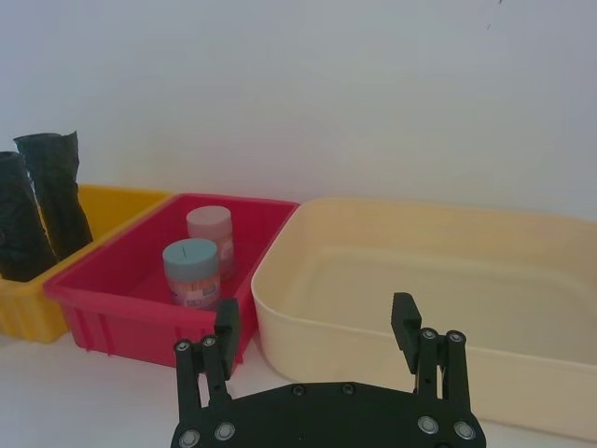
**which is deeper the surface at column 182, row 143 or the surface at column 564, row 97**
The surface at column 182, row 143

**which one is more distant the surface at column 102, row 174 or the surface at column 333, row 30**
The surface at column 102, row 174

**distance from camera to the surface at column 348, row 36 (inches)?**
17.1 inches

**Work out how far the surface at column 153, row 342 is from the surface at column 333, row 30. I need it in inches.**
15.5 inches

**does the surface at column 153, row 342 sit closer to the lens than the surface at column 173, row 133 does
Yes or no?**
Yes

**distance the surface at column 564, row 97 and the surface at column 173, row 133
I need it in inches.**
20.6 inches

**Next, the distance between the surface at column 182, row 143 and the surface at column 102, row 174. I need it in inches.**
7.4 inches

